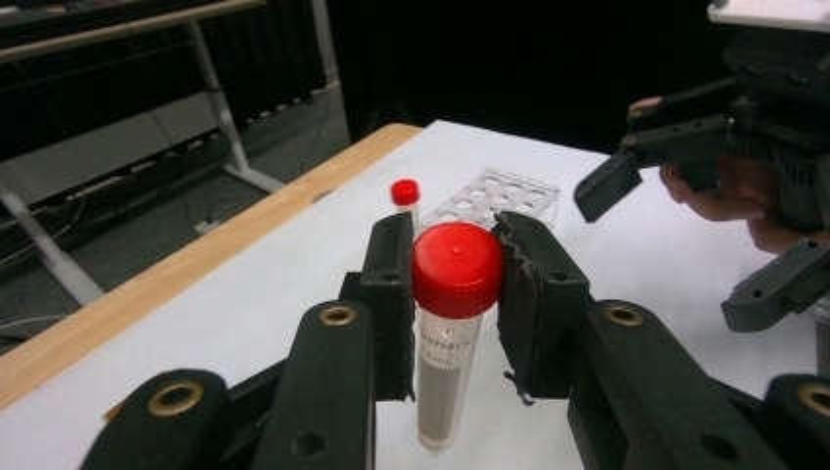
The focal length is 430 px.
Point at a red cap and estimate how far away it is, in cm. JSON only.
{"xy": [457, 257], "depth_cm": 8.5}
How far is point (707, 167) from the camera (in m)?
0.222
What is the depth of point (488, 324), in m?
0.364
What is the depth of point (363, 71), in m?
1.495
